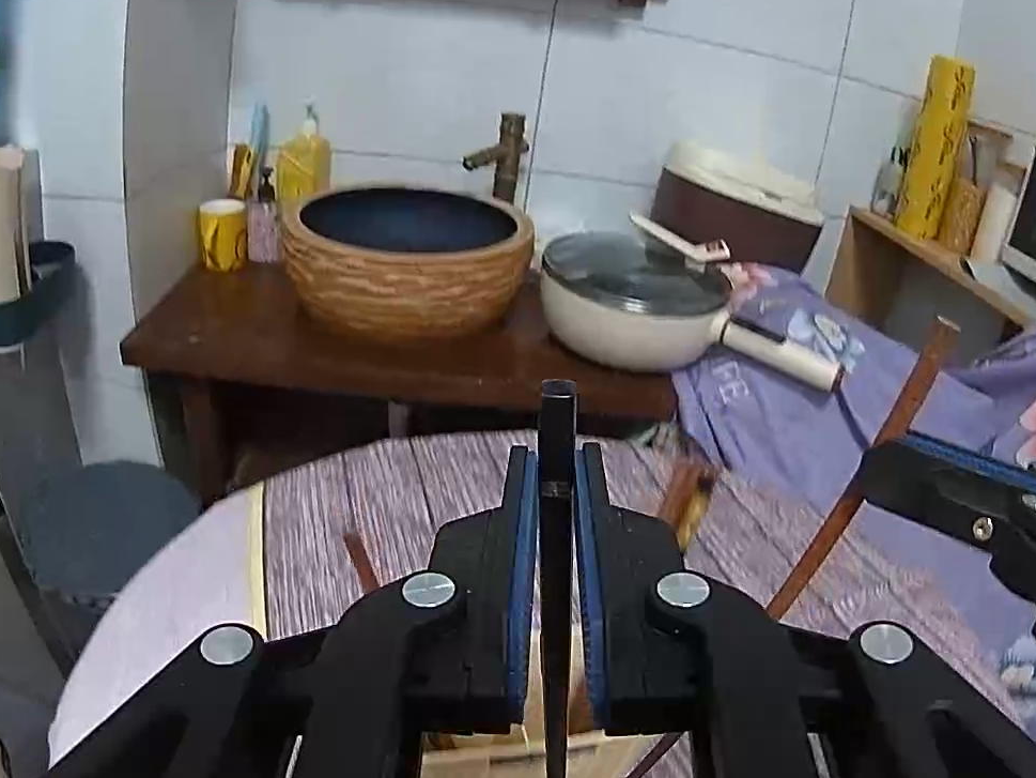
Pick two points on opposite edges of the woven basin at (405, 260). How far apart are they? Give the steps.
Physical size ≈ 35.6 cm
Opposite edges: (282, 265), (530, 265)
Size in pixels = 530 − 282 = 248 px
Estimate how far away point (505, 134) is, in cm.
109.9
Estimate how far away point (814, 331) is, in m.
0.885
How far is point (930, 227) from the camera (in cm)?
115.1
